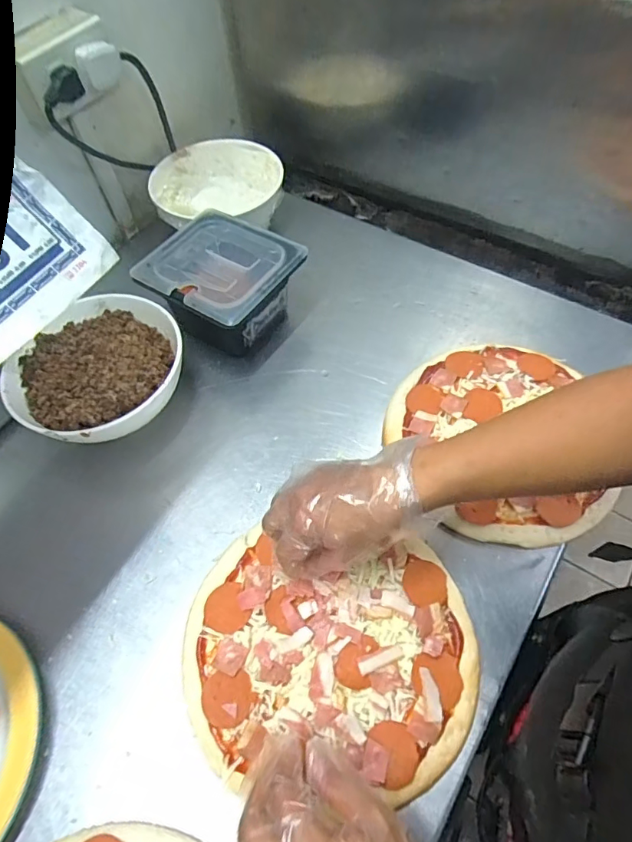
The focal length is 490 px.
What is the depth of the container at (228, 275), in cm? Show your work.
Edges: (176, 231), (275, 328)
Actual size ~ 18.1 cm
Size in pixels = sqrt((275 - 176)**2 + (328 - 231)**2) = 139 px
Distance from the camera = focal length * actual size / size in pixels = 490 * 18.1 / 139 = 63.8 cm
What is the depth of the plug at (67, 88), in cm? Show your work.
Edges: (64, 64), (64, 104)
Actual size ~ 4.5 cm
Size in pixels = 104 - 64 = 40 px
Distance from the camera = focal length * actual size / size in pixels = 490 * 4.5 / 40 = 55.1 cm
